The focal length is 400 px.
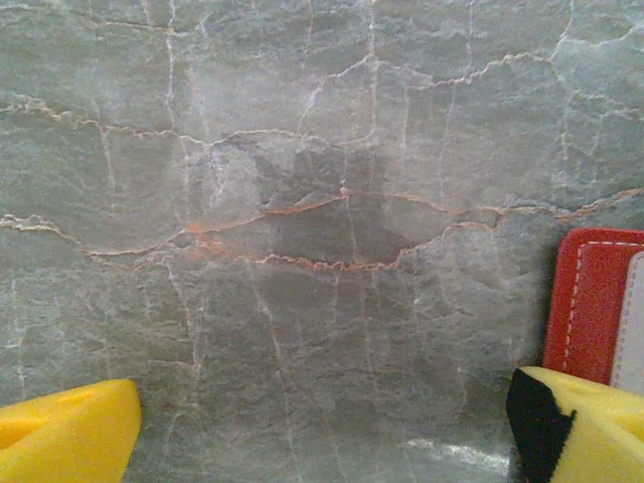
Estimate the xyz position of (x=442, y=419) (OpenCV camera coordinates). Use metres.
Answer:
(0.031, 0.044, 0.098)

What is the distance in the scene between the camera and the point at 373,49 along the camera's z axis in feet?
0.29

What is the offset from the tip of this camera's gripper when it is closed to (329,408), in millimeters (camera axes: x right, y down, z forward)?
(2, 6, 4)

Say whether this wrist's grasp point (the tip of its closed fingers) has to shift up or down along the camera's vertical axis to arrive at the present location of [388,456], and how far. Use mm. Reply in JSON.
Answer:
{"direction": "down", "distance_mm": 19}

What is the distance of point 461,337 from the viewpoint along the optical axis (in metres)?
0.10

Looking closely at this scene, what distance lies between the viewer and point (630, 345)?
0.09m

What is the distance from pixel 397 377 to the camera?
97 mm

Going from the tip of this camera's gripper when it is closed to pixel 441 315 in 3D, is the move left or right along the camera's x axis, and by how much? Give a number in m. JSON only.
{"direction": "right", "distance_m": 0.029}

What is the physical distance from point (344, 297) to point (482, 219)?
0.04m

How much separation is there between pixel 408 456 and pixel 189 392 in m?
0.06

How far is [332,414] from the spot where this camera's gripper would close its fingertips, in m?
0.01

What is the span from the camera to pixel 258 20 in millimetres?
88

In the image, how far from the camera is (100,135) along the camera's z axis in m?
0.09

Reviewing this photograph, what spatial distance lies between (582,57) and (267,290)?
0.295ft

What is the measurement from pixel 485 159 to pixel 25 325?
117 millimetres

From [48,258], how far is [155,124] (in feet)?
0.14

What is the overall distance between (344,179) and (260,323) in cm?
4.0

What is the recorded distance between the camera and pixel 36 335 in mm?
96

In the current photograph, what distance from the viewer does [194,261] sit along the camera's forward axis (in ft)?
0.31

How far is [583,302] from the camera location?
89 mm

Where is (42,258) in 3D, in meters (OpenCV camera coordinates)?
(-0.066, 0.004, 0.094)

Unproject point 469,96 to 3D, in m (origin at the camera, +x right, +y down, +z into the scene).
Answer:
(0.035, -0.033, 0.090)
